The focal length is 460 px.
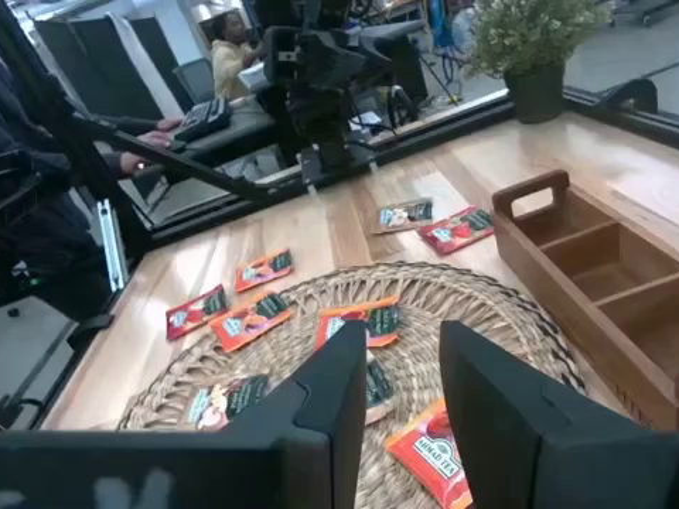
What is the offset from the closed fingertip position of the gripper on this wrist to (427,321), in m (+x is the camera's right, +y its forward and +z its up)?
(0.059, 0.277, -0.038)

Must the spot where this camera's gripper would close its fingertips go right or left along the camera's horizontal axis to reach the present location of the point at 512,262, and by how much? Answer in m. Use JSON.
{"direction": "right", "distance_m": 0.137}

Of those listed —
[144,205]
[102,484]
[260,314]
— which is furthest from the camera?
[144,205]

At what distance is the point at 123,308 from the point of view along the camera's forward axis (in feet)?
2.050

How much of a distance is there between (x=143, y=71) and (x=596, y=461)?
10.477 feet

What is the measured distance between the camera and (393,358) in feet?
1.183

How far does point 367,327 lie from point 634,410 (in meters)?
0.203

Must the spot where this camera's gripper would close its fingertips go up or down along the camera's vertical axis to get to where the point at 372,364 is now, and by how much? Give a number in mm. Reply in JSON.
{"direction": "down", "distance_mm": 67}

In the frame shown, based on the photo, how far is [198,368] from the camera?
1.425ft

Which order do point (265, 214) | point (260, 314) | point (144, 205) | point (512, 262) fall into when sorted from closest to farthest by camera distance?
point (512, 262), point (260, 314), point (265, 214), point (144, 205)

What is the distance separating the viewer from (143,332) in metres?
0.548

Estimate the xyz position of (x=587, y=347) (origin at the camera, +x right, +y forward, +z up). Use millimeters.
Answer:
(159, 285, -59)

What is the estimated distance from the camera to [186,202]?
872 mm

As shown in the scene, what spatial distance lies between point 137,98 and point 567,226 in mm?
2728

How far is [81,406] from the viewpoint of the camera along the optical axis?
0.464 meters

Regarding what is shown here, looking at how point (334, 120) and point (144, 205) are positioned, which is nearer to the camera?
point (334, 120)

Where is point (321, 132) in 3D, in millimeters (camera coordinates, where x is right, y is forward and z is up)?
(-27, 727, 193)

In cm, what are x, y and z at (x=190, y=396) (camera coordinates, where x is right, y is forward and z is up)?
(-13.2, 41.2, -12.6)

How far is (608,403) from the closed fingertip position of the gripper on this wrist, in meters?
0.225

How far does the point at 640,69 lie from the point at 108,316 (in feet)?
12.250

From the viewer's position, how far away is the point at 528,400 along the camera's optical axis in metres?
0.065

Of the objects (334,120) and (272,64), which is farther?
(334,120)

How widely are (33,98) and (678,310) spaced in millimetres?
781

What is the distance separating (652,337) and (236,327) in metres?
0.353

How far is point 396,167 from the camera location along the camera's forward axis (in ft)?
2.354

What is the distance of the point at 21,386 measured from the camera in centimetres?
229.9

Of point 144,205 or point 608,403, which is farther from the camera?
point 144,205
